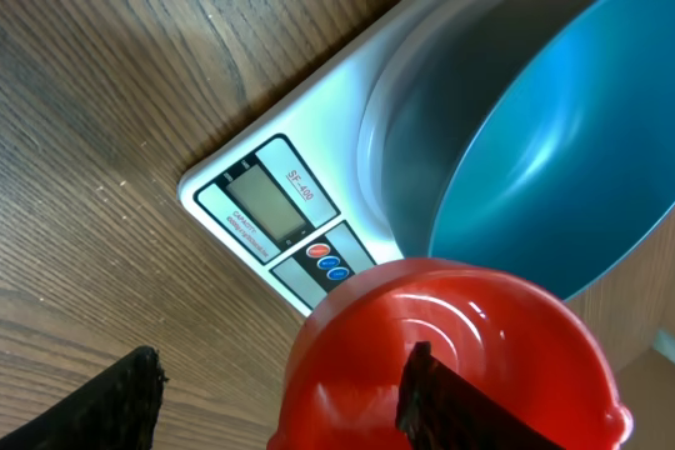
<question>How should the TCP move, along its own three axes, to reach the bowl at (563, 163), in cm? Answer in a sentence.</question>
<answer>The arm brings its fingertips to the bowl at (563, 163) by translating the gripper 16.2 cm right, 0.1 cm up and 15.8 cm forward.</answer>
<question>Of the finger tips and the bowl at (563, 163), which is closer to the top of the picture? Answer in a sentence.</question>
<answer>The bowl at (563, 163) is nearer the top of the picture than the finger tips.</answer>
